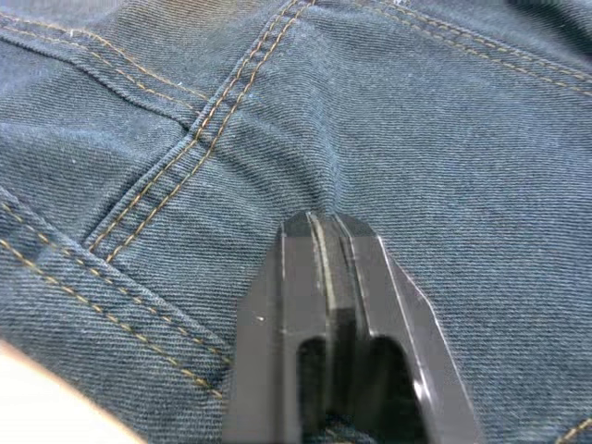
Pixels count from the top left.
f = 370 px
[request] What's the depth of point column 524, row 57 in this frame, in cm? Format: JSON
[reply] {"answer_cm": 11.6}
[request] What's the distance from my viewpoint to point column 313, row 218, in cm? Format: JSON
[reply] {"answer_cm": 8.1}
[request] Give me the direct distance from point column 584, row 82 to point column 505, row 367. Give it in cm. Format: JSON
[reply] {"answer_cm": 9.4}
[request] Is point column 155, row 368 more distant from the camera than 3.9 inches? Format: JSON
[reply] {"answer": false}
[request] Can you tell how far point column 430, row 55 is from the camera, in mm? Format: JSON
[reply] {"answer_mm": 120}
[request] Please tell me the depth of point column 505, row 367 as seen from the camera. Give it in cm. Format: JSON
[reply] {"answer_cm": 7.9}
